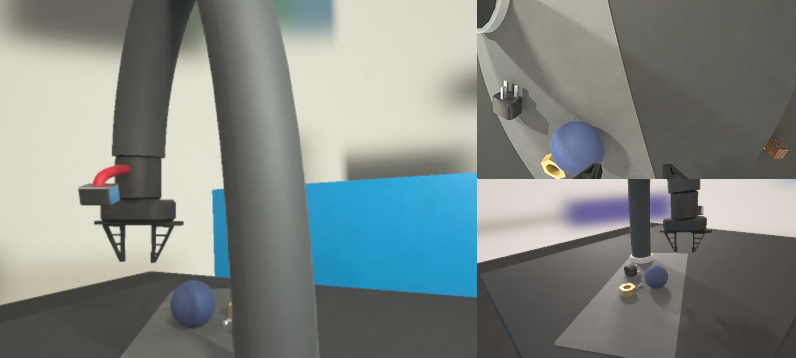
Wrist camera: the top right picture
Prompt: How much more must the gripper move forward for its fingers to be level with the ball?
A: 7.0cm B: 4.2cm C: 2.5cm D: 1.5cm
Response: B

Prompt: how far in front of the tool tip is the nut, along the approach
A: 0.9cm B: 8.8cm C: 4.1cm D: 1.9cm
Response: B

Prompt: Left or right of the gripper: the nut?
A: left B: right
Response: A

Prompt: How far in the gripper's pointing direction does the plug lie beyond the fingertips?
A: 6.5cm B: 4.1cm
Response: A

